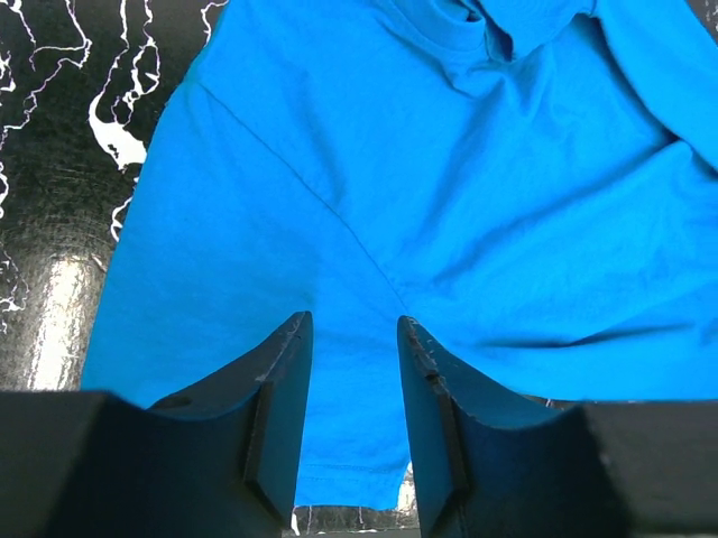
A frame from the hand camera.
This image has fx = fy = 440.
So how far away from us is pixel (217, 79) in this picture? In inches, please. Tell me briefly.
Roughly 7.8 in from the viewpoint.
Is the gap between the camera and pixel (35, 252) smaller than 15 in?
yes
farther from camera: pixel (677, 163) than pixel (420, 370)?
yes
Please tell me the depth of pixel (546, 342) as seen from the camera. In inches, please. Tell me briefly.
Pixel (546, 342) sits about 10.6 in away.
Work out how far pixel (677, 163) is from pixel (217, 79). In inches, please. Tell me briefly.
Just about 12.8 in.
4 in: is pixel (184, 267) farther than that from the camera?
yes
Estimate the camera's range to pixel (546, 235). In inches, please. Tell me briefly.
About 10.7 in from the camera.
